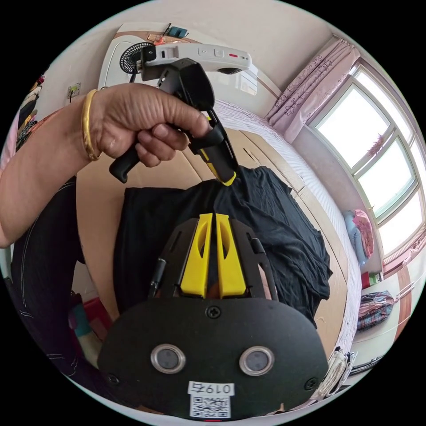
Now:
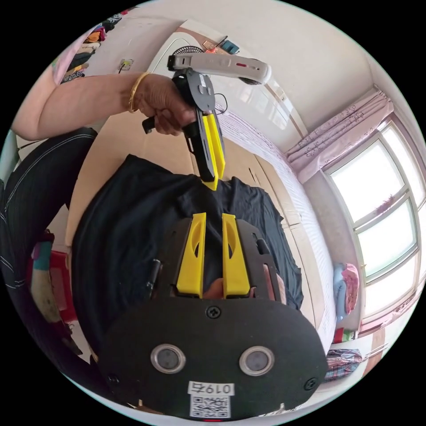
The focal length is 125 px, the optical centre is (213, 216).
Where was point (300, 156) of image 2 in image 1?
[280, 116]
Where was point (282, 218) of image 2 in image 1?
[290, 189]
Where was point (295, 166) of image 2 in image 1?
[279, 127]
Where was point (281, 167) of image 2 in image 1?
[267, 133]
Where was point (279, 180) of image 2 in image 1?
[272, 148]
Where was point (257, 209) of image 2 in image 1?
[269, 190]
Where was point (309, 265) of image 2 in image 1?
[325, 224]
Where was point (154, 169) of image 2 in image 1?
[162, 193]
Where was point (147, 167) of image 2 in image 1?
[154, 195]
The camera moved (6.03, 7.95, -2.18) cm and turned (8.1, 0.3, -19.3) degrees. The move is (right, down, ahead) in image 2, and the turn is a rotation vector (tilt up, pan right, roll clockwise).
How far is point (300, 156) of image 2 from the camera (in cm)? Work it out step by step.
Match in image 1: (280, 116)
Lens distortion: too large to triangulate
Depth by eye ≈ 200.2 cm
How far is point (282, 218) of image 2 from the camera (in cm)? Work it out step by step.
Match in image 1: (290, 189)
Lens distortion: too large to triangulate
Depth by eye ≈ 69.7 cm
